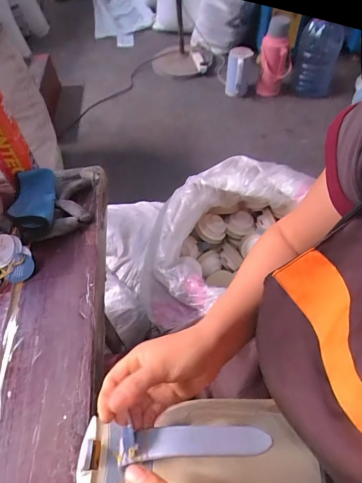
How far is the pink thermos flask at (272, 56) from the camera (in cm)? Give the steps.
Edge pixels: (279, 15), (272, 97)
True span ~ 41.9 cm
Span in pixels = sqrt((279 - 272)**2 + (97 - 15)**2) = 82 px
Focal length ~ 320 px
Distance = focal length * true span / span in pixels = 320 * 41.9 / 82 = 163.5 cm
